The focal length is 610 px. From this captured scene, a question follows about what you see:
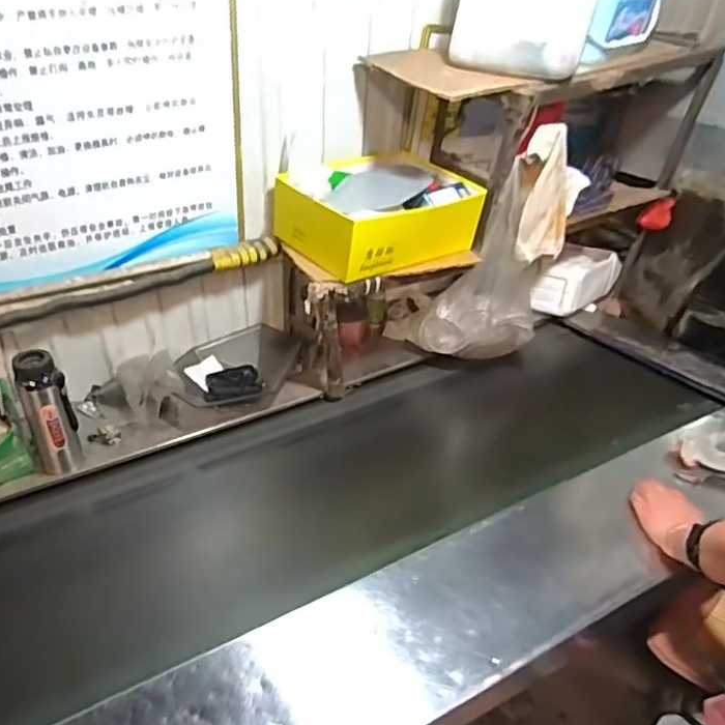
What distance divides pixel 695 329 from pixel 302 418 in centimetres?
121.5

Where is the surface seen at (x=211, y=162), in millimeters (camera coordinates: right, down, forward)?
(-313, -380, 1252)

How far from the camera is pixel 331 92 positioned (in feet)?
4.390

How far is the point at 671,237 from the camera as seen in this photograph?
1.729 m

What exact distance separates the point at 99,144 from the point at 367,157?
58.1cm

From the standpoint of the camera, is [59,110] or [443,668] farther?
[59,110]

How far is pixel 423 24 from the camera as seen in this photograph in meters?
1.372

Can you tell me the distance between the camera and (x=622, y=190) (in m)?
1.685

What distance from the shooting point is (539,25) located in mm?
1265

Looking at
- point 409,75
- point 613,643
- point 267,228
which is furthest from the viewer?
point 613,643

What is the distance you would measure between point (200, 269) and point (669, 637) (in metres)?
1.092

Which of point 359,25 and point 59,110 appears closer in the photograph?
point 59,110

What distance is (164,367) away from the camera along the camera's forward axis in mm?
1265

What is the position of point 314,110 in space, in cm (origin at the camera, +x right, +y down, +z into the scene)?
(-11.7, -49.0, 133.2)

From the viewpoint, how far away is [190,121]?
118.1 cm

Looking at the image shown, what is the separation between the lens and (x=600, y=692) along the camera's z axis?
5.201 feet

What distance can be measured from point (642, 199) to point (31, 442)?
1503 mm

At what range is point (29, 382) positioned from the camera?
1016 mm

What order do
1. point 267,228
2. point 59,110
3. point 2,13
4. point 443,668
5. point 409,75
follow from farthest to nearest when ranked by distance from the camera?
point 267,228
point 409,75
point 59,110
point 2,13
point 443,668

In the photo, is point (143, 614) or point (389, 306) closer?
point (143, 614)

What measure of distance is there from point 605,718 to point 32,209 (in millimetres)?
1747

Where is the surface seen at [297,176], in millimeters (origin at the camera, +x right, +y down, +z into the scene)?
(-152, -367, 1336)

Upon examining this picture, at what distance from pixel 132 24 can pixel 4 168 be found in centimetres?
31.8
